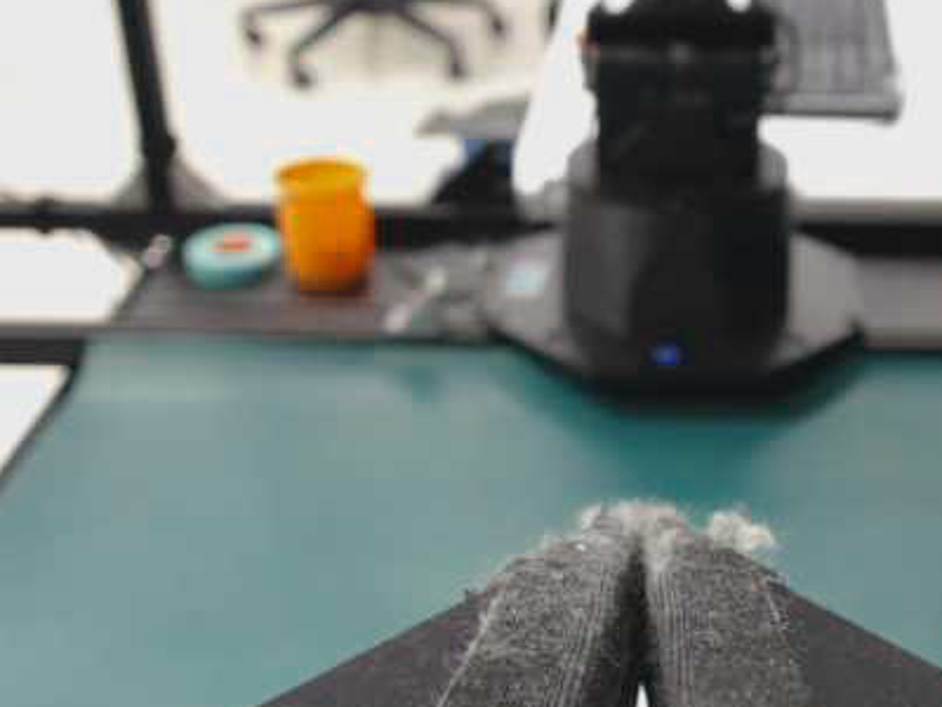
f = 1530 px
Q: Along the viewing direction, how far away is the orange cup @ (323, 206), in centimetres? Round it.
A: About 87 cm
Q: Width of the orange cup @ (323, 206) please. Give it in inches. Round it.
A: About 2 in
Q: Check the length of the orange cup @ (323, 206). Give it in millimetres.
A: About 84 mm
